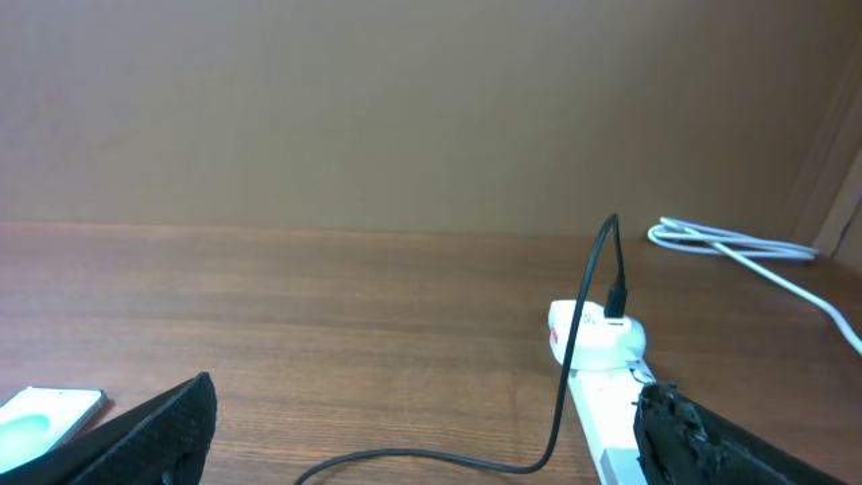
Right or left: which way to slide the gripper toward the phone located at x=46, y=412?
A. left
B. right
A. left
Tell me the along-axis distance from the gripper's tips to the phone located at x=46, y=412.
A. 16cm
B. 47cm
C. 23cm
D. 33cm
A. 16cm
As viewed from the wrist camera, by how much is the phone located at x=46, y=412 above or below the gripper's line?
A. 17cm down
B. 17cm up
A. 17cm down
